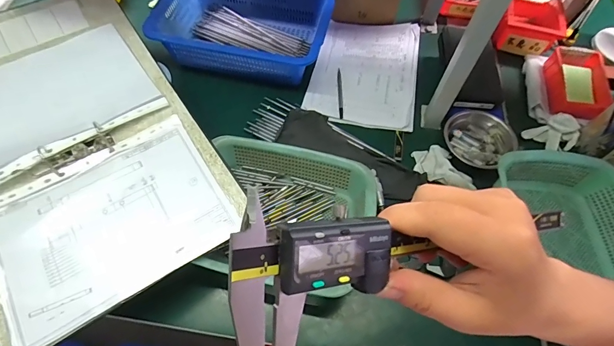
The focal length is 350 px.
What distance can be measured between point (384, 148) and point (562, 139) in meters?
0.341

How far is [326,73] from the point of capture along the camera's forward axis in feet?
2.474

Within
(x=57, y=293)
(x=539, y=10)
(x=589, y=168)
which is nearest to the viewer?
(x=57, y=293)

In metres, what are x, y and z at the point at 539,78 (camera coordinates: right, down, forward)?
(0.480, -0.195, 0.721)

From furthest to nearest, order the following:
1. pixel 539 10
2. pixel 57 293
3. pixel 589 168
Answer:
1. pixel 539 10
2. pixel 589 168
3. pixel 57 293

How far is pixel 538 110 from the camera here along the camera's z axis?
705 mm

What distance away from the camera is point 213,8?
80.6cm

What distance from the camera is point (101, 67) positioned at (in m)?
0.629

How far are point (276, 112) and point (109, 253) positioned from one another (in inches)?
14.92

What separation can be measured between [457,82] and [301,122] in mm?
280

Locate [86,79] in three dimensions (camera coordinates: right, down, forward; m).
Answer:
(-0.393, -0.167, 0.622)

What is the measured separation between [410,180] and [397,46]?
0.328 meters

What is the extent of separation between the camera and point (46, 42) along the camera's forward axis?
0.619m

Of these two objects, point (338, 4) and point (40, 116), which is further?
point (338, 4)

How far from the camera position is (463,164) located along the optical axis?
0.628 metres

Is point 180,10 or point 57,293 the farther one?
point 180,10

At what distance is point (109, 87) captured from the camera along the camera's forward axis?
2.048 feet

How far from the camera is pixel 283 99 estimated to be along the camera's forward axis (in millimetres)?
736

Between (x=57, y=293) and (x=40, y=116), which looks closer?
(x=57, y=293)

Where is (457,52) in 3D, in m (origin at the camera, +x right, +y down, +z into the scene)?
(0.238, -0.190, 0.552)

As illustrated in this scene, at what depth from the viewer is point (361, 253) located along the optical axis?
0.540ft

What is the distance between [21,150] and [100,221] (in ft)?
0.697

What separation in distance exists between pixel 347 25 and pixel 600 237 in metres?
0.644
